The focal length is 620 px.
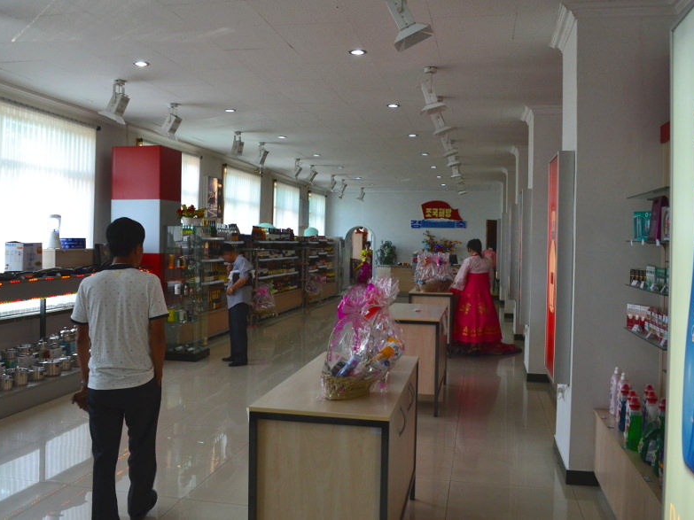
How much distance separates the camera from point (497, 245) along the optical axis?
60.0 ft

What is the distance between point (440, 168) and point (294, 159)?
12.8ft

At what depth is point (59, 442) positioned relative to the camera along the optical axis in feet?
16.2

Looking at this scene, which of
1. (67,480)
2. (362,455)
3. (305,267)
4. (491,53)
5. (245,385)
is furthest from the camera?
(305,267)

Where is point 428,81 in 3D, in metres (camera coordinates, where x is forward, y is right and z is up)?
(6.73, 0.87, 1.92)

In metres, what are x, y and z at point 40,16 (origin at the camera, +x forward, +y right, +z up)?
(4.85, -2.46, 1.96)

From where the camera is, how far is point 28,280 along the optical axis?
613 centimetres

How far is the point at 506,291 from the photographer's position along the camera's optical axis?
1343 centimetres

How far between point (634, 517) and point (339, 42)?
4.28 m

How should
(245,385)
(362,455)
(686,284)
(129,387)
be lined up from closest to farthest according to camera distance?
(686,284) → (362,455) → (129,387) → (245,385)

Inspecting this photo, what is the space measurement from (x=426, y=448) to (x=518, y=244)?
4.54 meters

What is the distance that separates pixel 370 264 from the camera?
21.1 metres

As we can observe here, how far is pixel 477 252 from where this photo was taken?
929 cm

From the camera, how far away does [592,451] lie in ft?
14.5

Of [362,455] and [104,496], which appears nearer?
[362,455]

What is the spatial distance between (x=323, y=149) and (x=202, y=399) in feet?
23.0

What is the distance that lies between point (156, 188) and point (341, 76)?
11.2ft

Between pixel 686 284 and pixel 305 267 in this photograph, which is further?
pixel 305 267

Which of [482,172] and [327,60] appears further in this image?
[482,172]

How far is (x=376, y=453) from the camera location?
2.67m

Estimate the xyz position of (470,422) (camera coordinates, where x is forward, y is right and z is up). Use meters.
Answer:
(5.94, 1.16, -1.54)

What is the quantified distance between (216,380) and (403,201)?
50.4 feet

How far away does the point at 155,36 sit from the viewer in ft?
17.6
